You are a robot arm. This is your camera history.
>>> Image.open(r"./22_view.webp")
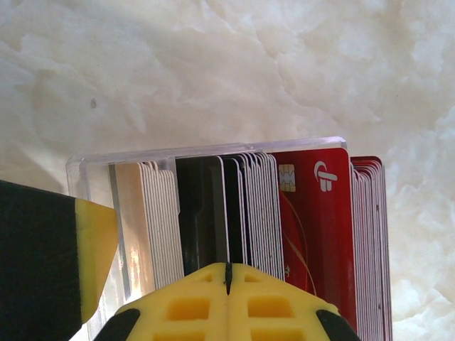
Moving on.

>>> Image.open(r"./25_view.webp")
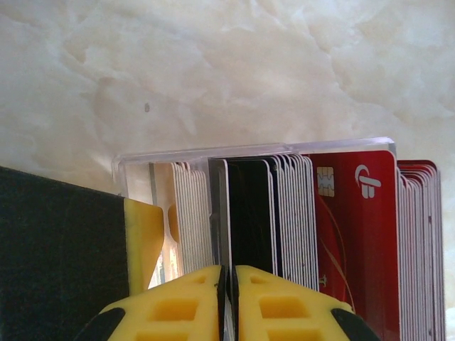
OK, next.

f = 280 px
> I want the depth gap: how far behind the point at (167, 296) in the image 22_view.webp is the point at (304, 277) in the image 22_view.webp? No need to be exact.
1 in
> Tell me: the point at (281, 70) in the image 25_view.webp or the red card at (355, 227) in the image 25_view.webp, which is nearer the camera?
the red card at (355, 227) in the image 25_view.webp
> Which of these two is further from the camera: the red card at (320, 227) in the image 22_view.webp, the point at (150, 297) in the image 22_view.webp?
the red card at (320, 227) in the image 22_view.webp
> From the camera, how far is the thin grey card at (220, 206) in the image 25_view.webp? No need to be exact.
4 in
